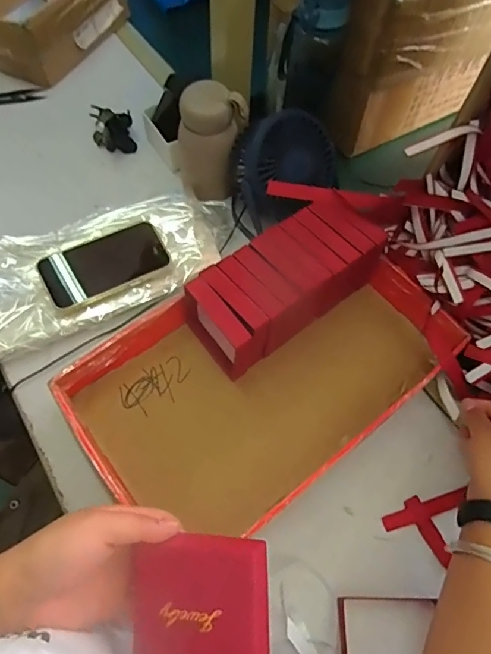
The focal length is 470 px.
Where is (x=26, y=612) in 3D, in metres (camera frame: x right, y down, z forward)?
(-0.133, 0.173, 0.284)

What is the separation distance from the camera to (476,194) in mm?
579

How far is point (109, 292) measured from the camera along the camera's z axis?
57.1 centimetres

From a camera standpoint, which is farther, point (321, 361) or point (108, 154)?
point (108, 154)

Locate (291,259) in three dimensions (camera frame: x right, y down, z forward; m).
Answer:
(0.051, -0.075, 0.522)

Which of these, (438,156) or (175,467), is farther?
(438,156)

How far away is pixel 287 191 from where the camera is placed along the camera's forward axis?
562 millimetres

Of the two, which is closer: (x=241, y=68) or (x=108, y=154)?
(x=241, y=68)

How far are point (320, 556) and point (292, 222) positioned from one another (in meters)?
0.356

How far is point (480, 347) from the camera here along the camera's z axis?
51.7 cm

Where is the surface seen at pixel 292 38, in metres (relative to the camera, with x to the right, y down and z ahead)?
(0.060, -0.369, 0.602)

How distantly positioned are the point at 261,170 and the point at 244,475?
1.160ft

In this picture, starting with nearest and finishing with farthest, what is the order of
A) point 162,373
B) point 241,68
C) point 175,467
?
point 175,467
point 162,373
point 241,68

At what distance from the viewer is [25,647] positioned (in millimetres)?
254

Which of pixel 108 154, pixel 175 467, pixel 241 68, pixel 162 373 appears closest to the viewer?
pixel 175 467

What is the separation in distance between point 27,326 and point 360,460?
15.85 inches

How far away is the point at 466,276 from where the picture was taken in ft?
1.858

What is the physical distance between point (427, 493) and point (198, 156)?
0.491 m

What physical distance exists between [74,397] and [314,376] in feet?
0.895

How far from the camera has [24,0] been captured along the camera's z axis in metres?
0.800

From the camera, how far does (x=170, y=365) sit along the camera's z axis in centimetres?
54.8

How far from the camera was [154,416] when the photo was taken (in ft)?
1.705

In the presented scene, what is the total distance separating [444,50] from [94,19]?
600 mm
